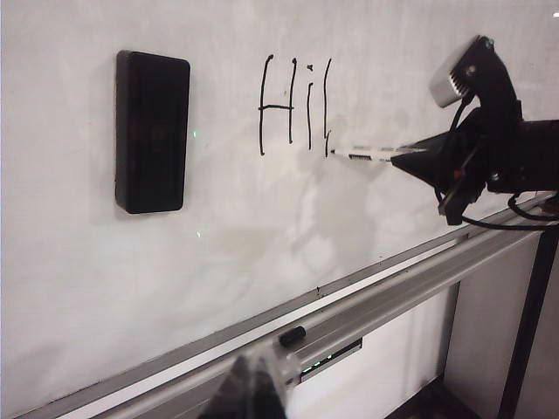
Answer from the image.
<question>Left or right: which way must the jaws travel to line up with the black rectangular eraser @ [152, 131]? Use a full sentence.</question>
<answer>With the gripper as reference, the black rectangular eraser @ [152, 131] sits to the left.</answer>
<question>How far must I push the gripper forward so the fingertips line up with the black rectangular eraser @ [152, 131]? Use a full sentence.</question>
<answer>Only counting the approach direction, the black rectangular eraser @ [152, 131] is forward of the fingertip plane by 24.0 cm.</answer>
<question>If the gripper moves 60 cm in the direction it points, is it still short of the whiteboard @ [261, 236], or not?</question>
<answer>no</answer>
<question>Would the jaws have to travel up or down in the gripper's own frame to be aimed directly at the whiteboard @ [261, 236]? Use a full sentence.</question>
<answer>In the tool frame, the vertical direction toward the whiteboard @ [261, 236] is down.</answer>
